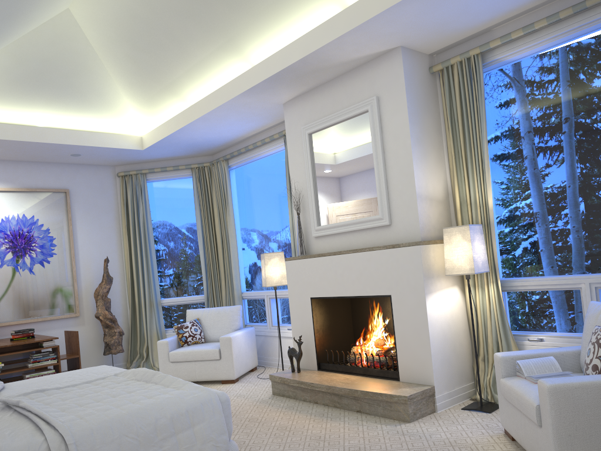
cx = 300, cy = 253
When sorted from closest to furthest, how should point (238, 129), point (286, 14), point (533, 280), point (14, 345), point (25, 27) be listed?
point (533, 280) → point (286, 14) → point (25, 27) → point (14, 345) → point (238, 129)

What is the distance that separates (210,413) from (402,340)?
1754 mm

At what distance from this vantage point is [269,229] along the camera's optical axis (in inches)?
223

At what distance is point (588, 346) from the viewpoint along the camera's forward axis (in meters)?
2.48

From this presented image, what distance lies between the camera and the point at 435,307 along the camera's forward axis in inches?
138

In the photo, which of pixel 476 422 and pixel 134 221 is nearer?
pixel 476 422

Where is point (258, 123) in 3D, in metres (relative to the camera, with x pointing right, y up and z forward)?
(-0.42, 1.29, 5.14)

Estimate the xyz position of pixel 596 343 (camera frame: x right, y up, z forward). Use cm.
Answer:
(137, -41, 240)

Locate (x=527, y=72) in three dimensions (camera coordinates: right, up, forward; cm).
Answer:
(149, 119, 341)

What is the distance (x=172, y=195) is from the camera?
6.41 m

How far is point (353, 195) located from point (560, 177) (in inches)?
56.8

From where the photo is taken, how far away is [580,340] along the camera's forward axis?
3.19 m

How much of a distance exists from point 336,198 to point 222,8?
5.40 ft

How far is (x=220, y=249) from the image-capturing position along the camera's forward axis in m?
6.17

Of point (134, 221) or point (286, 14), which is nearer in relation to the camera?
point (286, 14)

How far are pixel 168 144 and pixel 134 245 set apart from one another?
1384 mm

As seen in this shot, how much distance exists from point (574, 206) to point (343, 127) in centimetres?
175

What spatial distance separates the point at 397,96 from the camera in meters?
3.66

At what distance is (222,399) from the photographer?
2340 millimetres

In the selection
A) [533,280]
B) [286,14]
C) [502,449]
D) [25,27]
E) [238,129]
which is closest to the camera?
[502,449]

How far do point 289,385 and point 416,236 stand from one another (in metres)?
1.59

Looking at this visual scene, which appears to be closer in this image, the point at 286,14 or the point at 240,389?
the point at 286,14

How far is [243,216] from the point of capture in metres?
6.02
